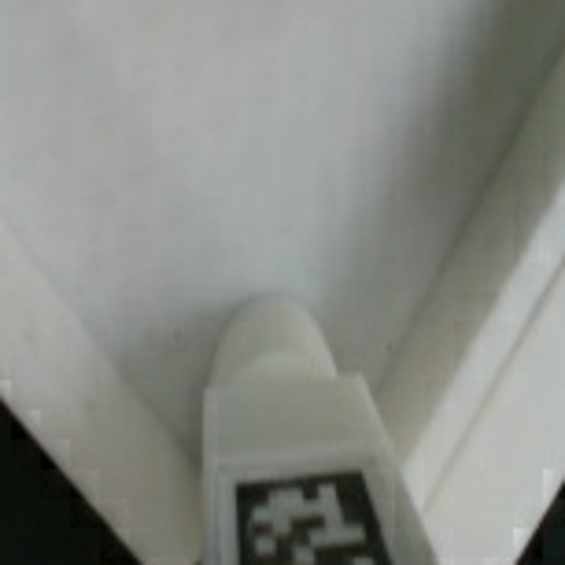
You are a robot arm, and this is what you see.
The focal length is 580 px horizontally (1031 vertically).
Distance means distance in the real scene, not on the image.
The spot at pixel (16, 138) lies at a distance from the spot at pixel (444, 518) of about 4.1 in.
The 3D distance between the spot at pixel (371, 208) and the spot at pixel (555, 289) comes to 1.6 in.
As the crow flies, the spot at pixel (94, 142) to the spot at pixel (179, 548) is 2.1 in.
